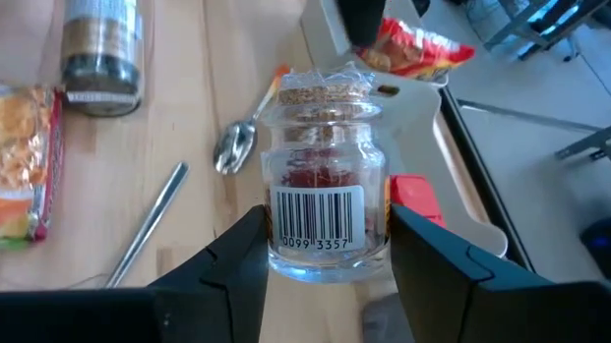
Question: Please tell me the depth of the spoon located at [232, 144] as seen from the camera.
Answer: 0.297 m or so.

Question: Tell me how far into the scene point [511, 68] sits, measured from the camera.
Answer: Depth: 2.959 m.

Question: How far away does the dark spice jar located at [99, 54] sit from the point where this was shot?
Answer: 0.226 m or so.

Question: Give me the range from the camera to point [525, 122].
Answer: It's about 2.572 m away.

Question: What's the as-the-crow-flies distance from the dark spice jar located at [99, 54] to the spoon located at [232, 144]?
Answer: It's about 0.122 m.

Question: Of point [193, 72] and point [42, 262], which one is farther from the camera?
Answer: Farther: point [193, 72]

